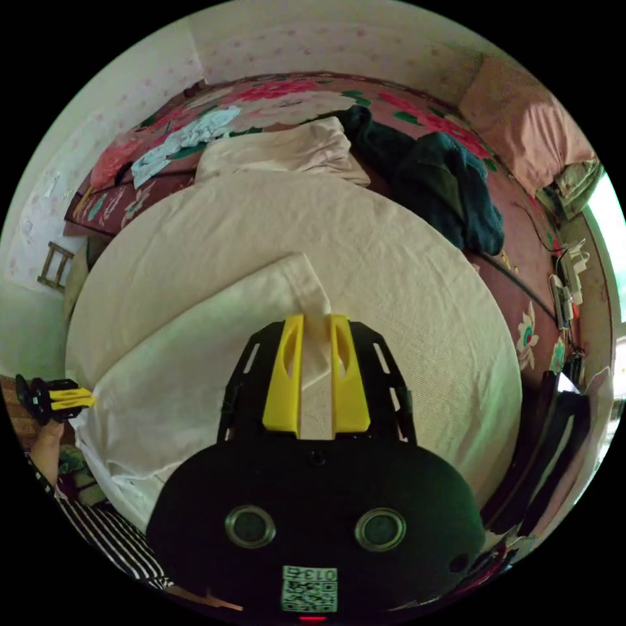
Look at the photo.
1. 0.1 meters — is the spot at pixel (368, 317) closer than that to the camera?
No
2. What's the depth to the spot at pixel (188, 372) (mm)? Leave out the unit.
171
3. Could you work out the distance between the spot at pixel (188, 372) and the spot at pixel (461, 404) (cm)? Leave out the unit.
31.3
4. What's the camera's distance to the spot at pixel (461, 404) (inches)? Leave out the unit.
6.2
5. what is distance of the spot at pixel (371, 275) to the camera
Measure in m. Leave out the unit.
0.183
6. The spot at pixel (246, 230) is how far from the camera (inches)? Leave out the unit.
7.8
